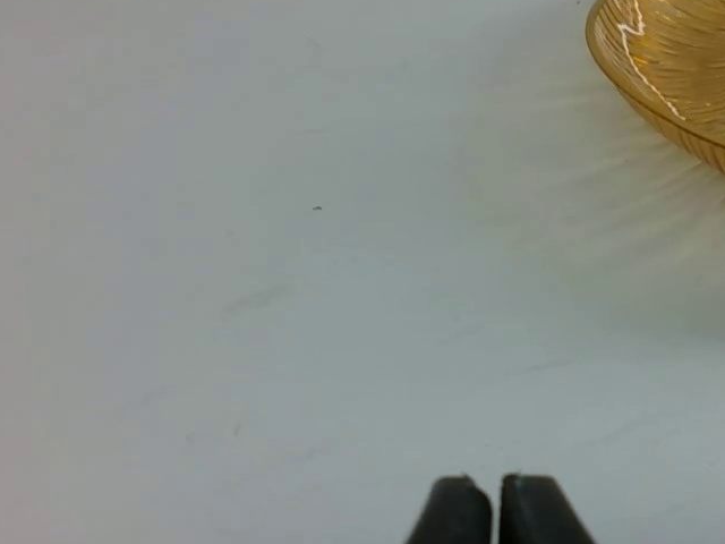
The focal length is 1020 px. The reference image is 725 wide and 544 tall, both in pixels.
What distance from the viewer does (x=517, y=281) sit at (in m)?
0.326

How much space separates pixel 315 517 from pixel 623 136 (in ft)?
0.616

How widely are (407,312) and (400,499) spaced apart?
2.89 inches

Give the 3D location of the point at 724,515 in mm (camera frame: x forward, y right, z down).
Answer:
(243, 89, 60)

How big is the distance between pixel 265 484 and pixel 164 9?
0.331 meters

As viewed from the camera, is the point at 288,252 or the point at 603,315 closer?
the point at 603,315

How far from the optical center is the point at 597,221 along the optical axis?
0.339 metres

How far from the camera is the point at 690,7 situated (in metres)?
0.398

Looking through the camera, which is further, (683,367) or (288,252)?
(288,252)

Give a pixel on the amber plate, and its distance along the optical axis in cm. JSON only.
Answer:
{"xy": [717, 57], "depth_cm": 38.5}

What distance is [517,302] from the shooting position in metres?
0.318

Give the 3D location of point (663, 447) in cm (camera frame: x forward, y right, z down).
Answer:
(26.3, 7.9, 4.6)

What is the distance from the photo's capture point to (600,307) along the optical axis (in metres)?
0.308

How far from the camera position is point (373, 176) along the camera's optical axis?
38.9 cm

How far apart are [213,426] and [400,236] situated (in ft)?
0.314

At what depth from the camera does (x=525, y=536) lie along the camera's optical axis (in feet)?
0.318

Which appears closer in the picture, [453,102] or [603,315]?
[603,315]

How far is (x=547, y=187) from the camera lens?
14.15 inches
